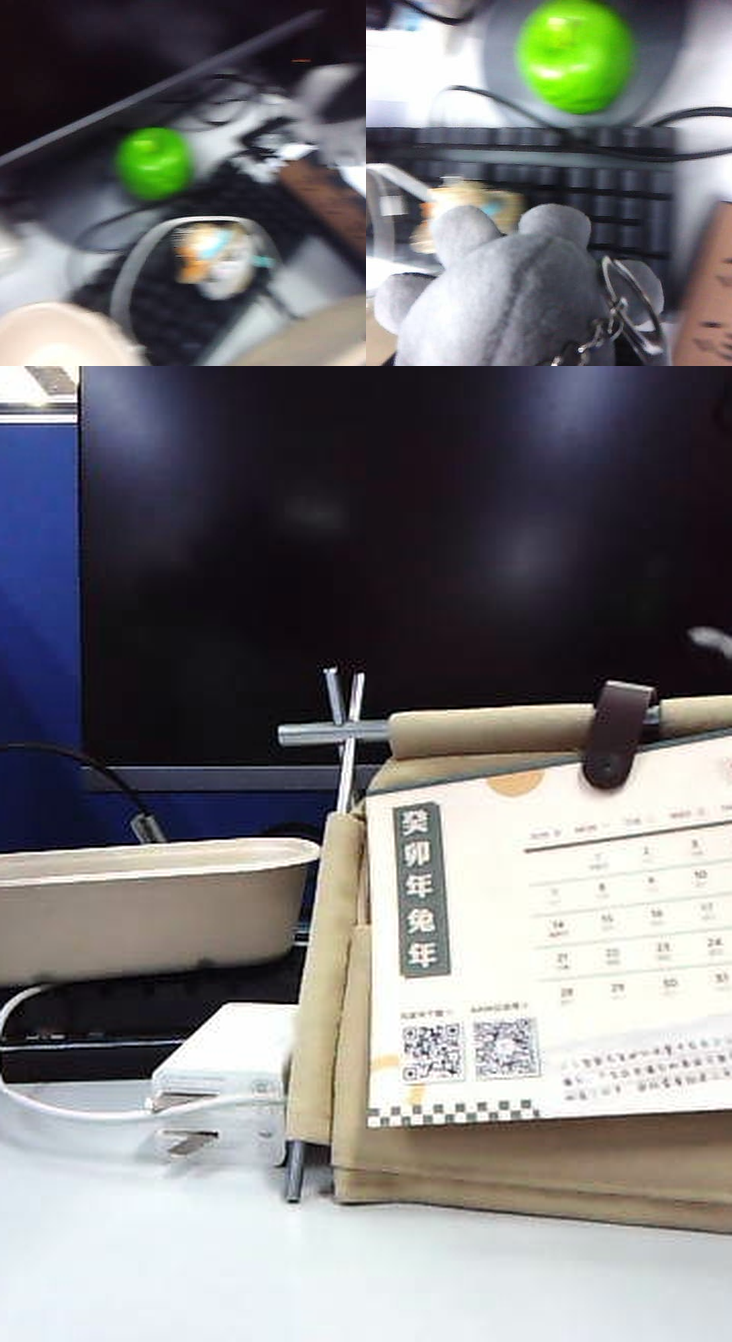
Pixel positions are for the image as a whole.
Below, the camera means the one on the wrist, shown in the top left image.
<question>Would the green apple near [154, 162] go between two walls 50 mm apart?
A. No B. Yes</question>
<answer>A</answer>
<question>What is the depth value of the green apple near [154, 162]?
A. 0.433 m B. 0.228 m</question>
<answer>A</answer>
